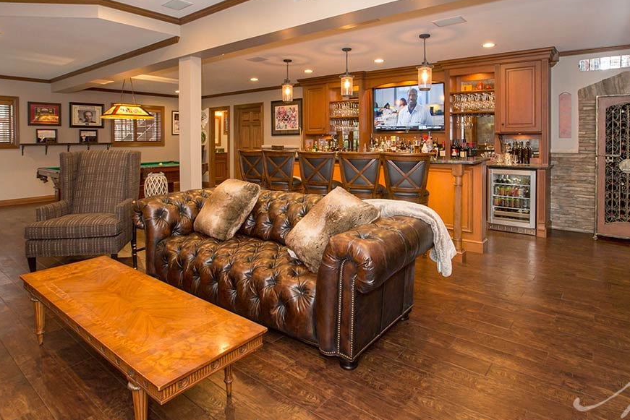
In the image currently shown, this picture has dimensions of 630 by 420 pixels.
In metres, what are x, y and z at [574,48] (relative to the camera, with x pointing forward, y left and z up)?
(5.45, -3.54, 2.21)

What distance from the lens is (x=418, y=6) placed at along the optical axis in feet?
10.1

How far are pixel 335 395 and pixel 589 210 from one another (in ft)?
17.5

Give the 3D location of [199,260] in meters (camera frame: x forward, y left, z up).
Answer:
(2.89, 0.80, -0.35)

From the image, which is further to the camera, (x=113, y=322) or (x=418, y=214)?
(x=418, y=214)

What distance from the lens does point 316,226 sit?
99.3 inches

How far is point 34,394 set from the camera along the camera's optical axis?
81.7 inches

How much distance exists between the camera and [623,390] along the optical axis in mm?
2071

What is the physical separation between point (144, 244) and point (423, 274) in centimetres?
333

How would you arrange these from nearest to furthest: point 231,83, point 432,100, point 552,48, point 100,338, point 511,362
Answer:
point 100,338 < point 511,362 < point 552,48 < point 432,100 < point 231,83

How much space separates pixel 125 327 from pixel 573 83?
20.9 ft

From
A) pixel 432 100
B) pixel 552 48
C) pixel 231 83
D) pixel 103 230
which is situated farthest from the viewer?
pixel 231 83

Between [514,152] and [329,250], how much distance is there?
487 centimetres

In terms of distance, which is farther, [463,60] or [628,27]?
[463,60]

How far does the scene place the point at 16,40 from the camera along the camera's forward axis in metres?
5.28

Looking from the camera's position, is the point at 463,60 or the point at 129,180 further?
the point at 463,60

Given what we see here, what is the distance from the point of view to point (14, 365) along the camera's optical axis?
2.34 meters

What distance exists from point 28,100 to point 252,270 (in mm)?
8460

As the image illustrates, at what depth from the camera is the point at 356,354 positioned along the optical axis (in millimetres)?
2258

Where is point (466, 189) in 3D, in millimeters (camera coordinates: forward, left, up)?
(4465, -1659, 224)

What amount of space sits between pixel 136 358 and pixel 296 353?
3.49 ft

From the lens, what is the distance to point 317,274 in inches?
90.2

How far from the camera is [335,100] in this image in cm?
810
